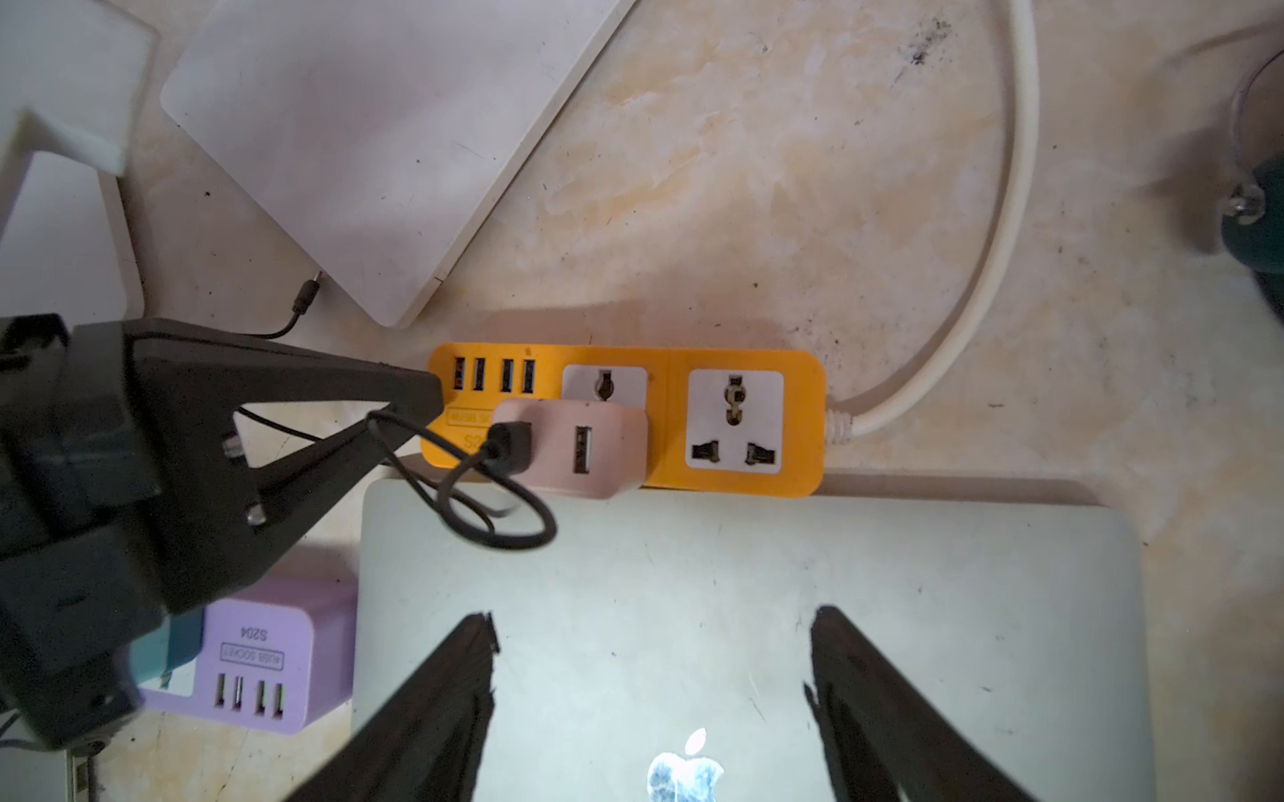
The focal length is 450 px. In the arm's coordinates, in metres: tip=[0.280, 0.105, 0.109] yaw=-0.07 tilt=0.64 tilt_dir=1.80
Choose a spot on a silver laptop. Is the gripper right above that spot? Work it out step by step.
Silver laptop: pixel (764, 555)
Going straight down, the gripper lands at: (694, 567)
Error right in the picture ~ 0.027 m
Error up in the picture ~ 0.005 m
Picture right, in the arm's axes = (cos(yaw), sin(yaw)) = (cos(-0.07), sin(-0.07)) = (0.998, -0.070)
Picture up, in the arm's axes = (-sin(yaw), cos(yaw)) = (0.070, 0.998)
Move = error right * picture right + error up * picture up = 0.027 * (0.998, -0.070) + 0.005 * (0.070, 0.998) = (0.027, 0.003) m
Goal = tip + move = (0.280, 0.105) + (0.027, 0.003) = (0.307, 0.108) m
Distance to move = sqrt(0.027**2 + 0.003**2) = 0.027 m
Lined up (within 0.02 m)? 0.027 >= 0.02, so no
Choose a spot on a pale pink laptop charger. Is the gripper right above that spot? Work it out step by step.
Pale pink laptop charger: pixel (578, 447)
Going straight down, the gripper lands at: (694, 567)
Error right in the picture ~ -0.026 m
Error up in the picture ~ 0.040 m
Picture right, in the arm's axes = (cos(yaw), sin(yaw)) = (cos(-0.07), sin(-0.07)) = (0.998, -0.070)
Picture up, in the arm's axes = (-sin(yaw), cos(yaw)) = (0.070, 0.998)
Move = error right * picture right + error up * picture up = -0.026 * (0.998, -0.070) + 0.040 * (0.070, 0.998) = (-0.023, 0.042) m
Goal = tip + move = (0.280, 0.105) + (-0.023, 0.042) = (0.257, 0.147) m
Distance to move = sqrt((-0.023)**2 + 0.042**2) = 0.048 m
Lined up (within 0.02 m)? 0.048 >= 0.02, so no
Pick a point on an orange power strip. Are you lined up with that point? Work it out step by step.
Orange power strip: pixel (803, 416)
Going straight down, the gripper lands at: (694, 567)
Error right in the picture ~ 0.040 m
Error up in the picture ~ 0.052 m
Picture right, in the arm's axes = (cos(yaw), sin(yaw)) = (cos(-0.07), sin(-0.07)) = (0.998, -0.070)
Picture up, in the arm's axes = (-sin(yaw), cos(yaw)) = (0.070, 0.998)
Move = error right * picture right + error up * picture up = 0.040 * (0.998, -0.070) + 0.052 * (0.070, 0.998) = (0.044, 0.049) m
Goal = tip + move = (0.280, 0.105) + (0.044, 0.049) = (0.324, 0.154) m
Distance to move = sqrt(0.044**2 + 0.049**2) = 0.066 m
Lined up (within 0.02 m)? 0.066 >= 0.02, so no
